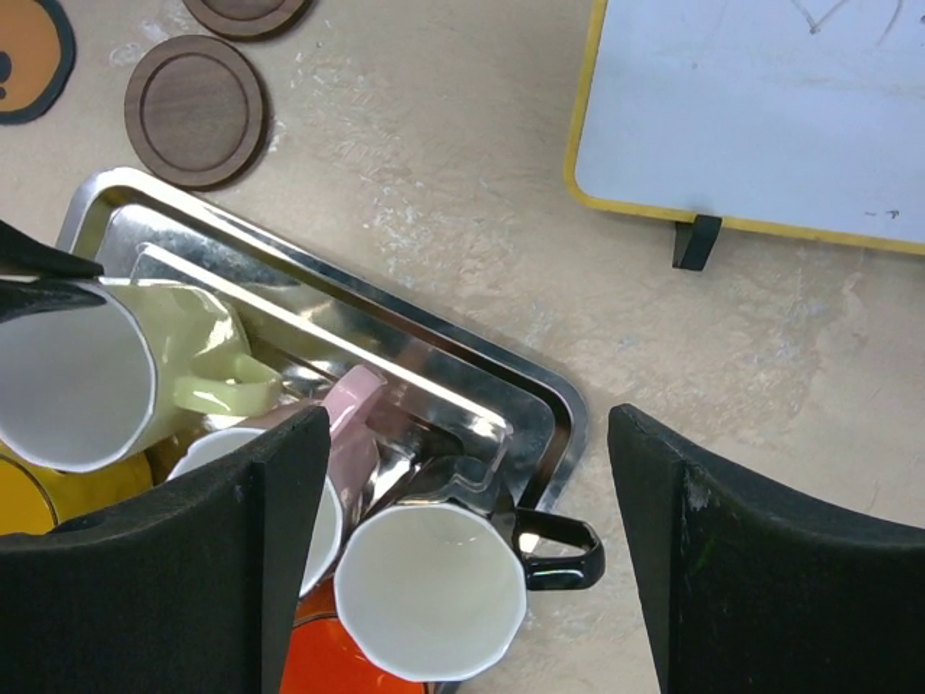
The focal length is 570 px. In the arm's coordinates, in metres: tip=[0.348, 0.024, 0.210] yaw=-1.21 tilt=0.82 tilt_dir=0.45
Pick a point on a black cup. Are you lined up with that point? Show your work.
Black cup: at (434, 586)
Going straight down, the gripper lands at: (499, 356)
Gap right in the picture ~ -0.025 m
Gap up in the picture ~ -0.097 m
Picture right, in the arm's axes = (cos(yaw), sin(yaw)) = (cos(-1.21), sin(-1.21)) = (0.353, -0.936)
Picture up, in the arm's axes = (-sin(yaw), cos(yaw)) = (0.936, 0.353)
Move = gap right * picture right + gap up * picture up = -0.025 * (0.353, -0.936) + (-0.097) * (0.936, 0.353) = (-0.100, -0.011) m
New position = tip + move = (0.348, 0.024) + (-0.100, -0.011) = (0.248, 0.013) m
Distance to move = sqrt((-0.100)**2 + (-0.011)**2) = 0.101 m
Lined up (within 0.02 m)? 0.101 >= 0.02, so no
